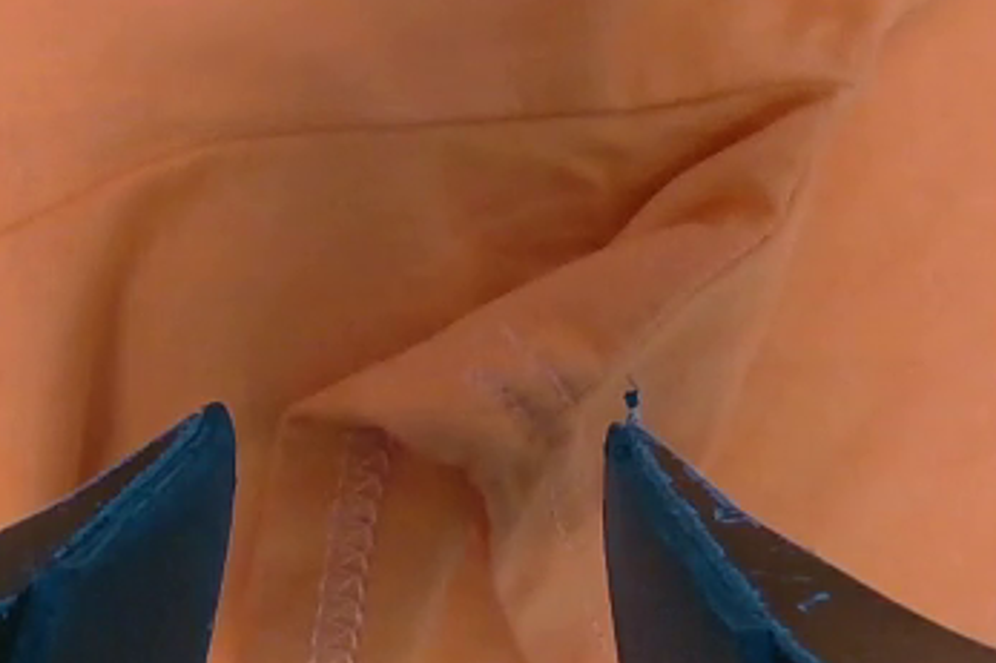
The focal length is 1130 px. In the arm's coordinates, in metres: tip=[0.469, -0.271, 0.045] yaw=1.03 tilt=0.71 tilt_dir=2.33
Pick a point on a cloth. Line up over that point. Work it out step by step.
Cloth: pixel (403, 38)
Going straight down, the gripper lands at: (411, 436)
Offset right in the image ~ 0.002 m
Offset up in the image ~ 0.054 m
Image right, in the arm's axes = (cos(yaw), sin(yaw)) = (cos(1.03), sin(1.03)) = (0.515, 0.857)
Image up, in the arm's axes = (-sin(yaw), cos(yaw)) = (-0.857, 0.515)
Move = offset right * image right + offset up * image up = 0.002 * (0.515, 0.857) + 0.054 * (-0.857, 0.515) = (-0.045, 0.030) m
Goal = tip + move = (0.469, -0.271) + (-0.045, 0.030) = (0.424, -0.241) m
Length of the move = sqrt((-0.045)**2 + 0.030**2) = 0.054 m
Lined up before the move (within 0.02 m)? 0.054 >= 0.02, so no
